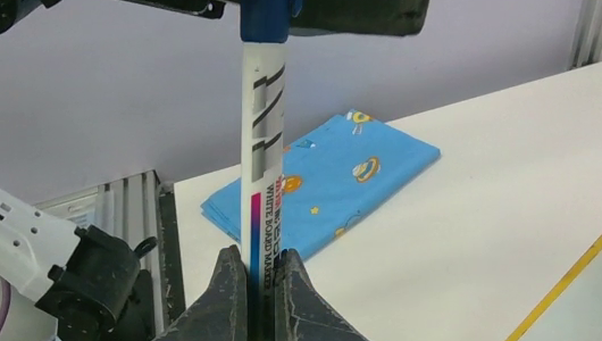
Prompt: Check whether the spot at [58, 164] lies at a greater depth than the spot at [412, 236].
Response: Yes

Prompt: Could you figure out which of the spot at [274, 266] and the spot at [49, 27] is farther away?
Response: spot at [49, 27]

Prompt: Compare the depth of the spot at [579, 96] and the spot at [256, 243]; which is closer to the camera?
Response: spot at [256, 243]

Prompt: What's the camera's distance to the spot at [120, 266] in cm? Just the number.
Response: 44.0

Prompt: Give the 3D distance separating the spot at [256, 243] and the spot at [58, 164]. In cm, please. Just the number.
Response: 68.8

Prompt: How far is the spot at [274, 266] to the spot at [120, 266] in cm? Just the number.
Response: 36.0

